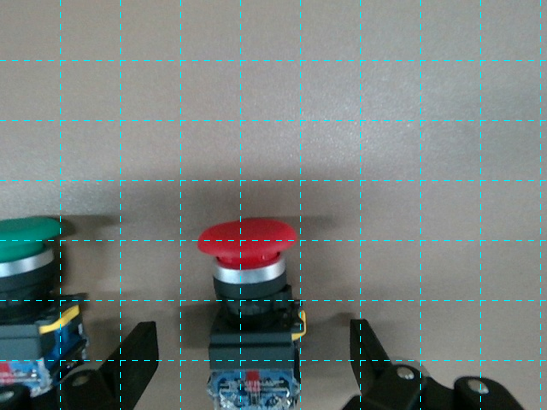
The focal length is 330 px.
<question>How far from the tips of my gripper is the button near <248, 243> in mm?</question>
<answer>59 mm</answer>
